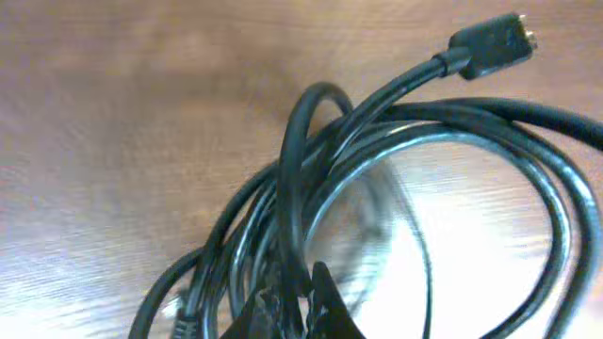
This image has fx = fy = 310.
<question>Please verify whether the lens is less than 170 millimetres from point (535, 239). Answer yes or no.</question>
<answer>no</answer>
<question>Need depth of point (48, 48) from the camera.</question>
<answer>165 millimetres</answer>
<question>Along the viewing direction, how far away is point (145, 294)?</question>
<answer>195 millimetres</answer>
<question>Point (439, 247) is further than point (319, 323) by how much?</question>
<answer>175 millimetres</answer>
